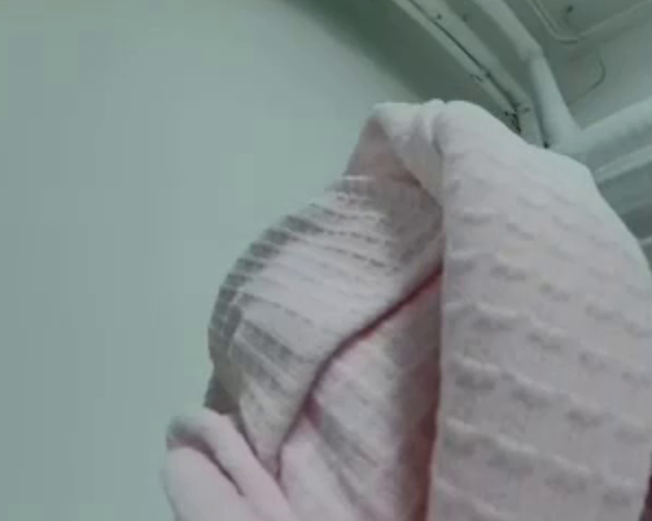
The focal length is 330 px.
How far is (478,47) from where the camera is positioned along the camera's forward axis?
1248mm

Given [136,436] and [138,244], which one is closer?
[136,436]

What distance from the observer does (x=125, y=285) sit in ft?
2.091

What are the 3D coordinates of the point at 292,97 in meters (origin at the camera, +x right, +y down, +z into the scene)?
(-0.120, -0.503, 1.042)

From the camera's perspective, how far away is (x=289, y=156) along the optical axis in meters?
0.948

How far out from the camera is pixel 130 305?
0.627m

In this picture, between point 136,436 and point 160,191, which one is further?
point 160,191

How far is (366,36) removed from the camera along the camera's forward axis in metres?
1.439

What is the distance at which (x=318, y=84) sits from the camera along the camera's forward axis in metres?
1.132

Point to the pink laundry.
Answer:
(451, 427)

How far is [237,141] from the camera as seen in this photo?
88.5 cm

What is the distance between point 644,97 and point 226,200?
159.1 centimetres

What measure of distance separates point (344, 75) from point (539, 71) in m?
0.761

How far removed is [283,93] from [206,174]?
0.402 metres

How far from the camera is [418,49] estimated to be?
1651 mm

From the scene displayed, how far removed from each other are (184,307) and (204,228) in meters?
0.180

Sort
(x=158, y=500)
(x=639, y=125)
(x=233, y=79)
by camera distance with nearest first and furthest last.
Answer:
1. (x=158, y=500)
2. (x=639, y=125)
3. (x=233, y=79)

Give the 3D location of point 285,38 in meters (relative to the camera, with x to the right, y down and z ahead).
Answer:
(-0.177, -0.781, 1.140)
